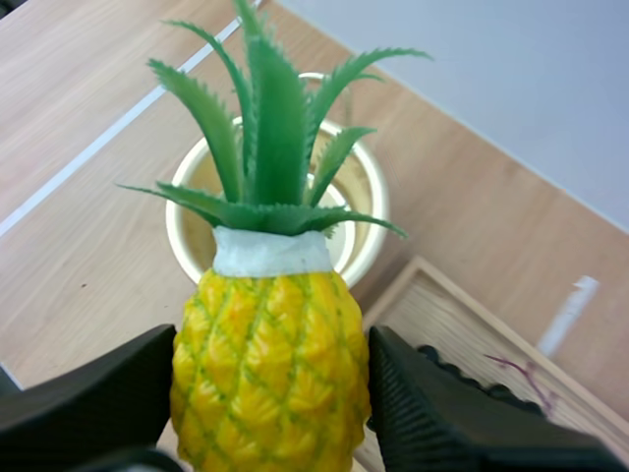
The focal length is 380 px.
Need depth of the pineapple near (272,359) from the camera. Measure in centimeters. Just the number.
8.6
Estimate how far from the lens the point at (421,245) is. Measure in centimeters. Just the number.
34.8
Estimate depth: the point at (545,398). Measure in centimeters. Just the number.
29.6
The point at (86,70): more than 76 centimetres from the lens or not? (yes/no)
No
